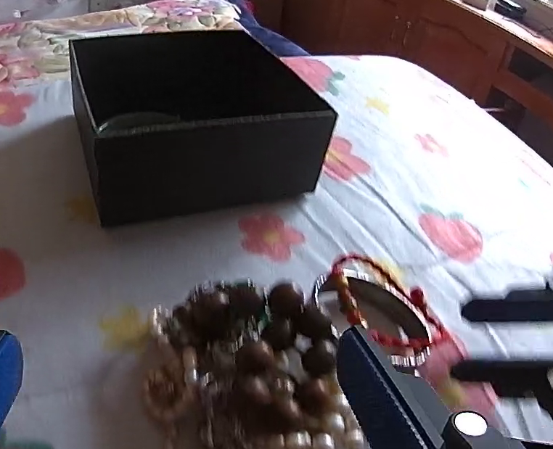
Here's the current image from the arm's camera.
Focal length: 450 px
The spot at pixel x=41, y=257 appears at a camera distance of 19.3cm.
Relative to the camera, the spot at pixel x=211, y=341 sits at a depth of 16.1cm.
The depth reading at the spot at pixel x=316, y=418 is 14.7cm.
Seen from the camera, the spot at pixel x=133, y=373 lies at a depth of 16.4cm.
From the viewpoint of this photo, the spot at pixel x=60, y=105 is 29.3cm away.
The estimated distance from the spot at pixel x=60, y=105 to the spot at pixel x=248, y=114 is 13.9cm.
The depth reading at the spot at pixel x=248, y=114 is 30.9cm.
